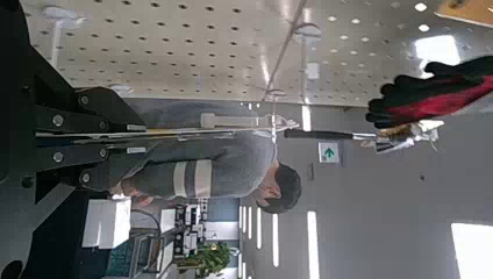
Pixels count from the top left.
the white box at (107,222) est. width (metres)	0.194
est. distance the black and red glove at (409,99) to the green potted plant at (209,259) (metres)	7.209
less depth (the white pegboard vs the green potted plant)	white pegboard
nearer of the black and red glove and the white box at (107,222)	black and red glove
